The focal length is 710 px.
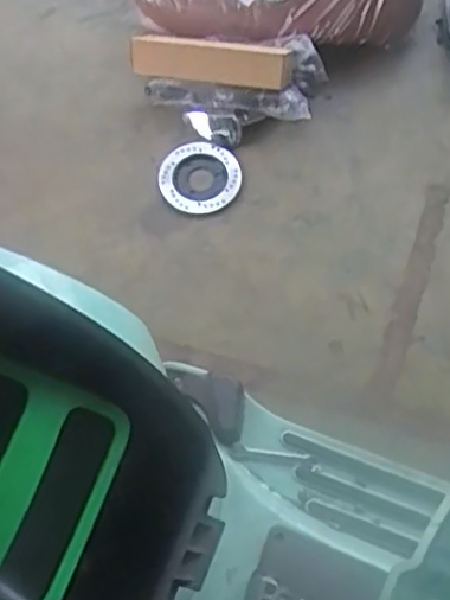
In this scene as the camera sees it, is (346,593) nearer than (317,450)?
Yes

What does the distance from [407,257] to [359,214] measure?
138 mm

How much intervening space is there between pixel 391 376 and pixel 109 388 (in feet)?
2.978

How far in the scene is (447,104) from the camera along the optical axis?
1566mm

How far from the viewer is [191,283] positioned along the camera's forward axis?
145.0 cm

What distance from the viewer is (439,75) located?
1585 mm

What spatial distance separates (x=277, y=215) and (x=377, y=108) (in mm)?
325

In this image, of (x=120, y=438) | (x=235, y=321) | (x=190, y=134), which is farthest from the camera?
(x=190, y=134)

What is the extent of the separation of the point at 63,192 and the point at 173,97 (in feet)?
1.023

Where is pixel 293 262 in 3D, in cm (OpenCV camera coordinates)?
(13.9, -7.5, 145.3)

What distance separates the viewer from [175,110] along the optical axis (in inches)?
61.89

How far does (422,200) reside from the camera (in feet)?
4.862

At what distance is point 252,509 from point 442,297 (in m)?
0.728

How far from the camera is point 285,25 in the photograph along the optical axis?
154.9 cm

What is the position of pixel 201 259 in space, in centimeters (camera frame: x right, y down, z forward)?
(-4.6, -8.2, 147.0)

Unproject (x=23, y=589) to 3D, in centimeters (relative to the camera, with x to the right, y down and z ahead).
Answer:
(-14.8, 21.3, 52.3)

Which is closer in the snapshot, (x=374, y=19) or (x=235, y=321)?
(x=235, y=321)

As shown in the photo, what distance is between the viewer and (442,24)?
1.639 m

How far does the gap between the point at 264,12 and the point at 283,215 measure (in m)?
0.435

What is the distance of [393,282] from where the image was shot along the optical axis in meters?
1.423

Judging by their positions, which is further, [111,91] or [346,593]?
[111,91]

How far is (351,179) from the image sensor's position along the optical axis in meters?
1.505

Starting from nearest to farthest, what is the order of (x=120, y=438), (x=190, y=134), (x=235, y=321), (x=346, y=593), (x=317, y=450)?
(x=120, y=438)
(x=346, y=593)
(x=317, y=450)
(x=235, y=321)
(x=190, y=134)
